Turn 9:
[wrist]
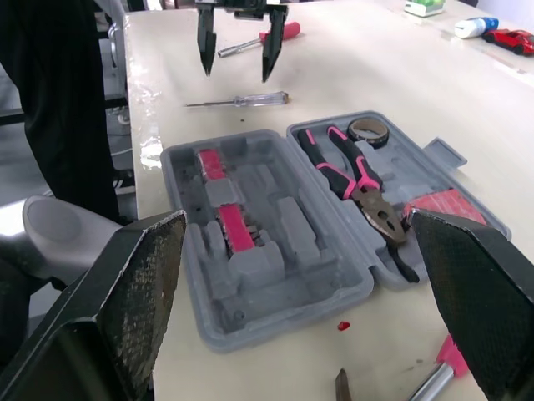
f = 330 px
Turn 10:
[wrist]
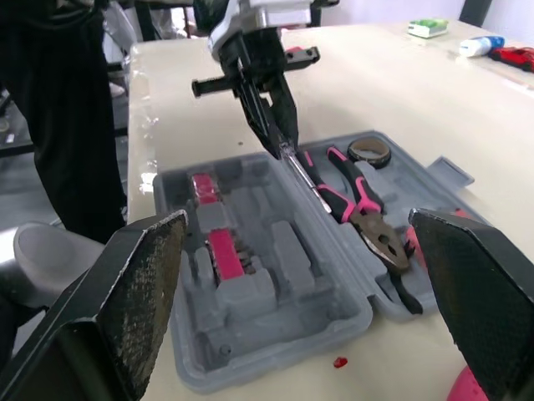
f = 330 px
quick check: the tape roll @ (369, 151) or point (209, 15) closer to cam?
point (209, 15)
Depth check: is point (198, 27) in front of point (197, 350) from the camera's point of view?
no
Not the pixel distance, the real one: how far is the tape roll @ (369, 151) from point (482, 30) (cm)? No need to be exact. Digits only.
71
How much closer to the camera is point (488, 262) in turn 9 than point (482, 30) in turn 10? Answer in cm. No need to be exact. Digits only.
71
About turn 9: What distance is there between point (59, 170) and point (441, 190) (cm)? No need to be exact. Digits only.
86
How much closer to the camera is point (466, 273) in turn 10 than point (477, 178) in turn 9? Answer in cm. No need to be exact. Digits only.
25
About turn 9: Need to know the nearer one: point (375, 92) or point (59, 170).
point (375, 92)
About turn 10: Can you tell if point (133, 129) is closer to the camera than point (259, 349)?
no
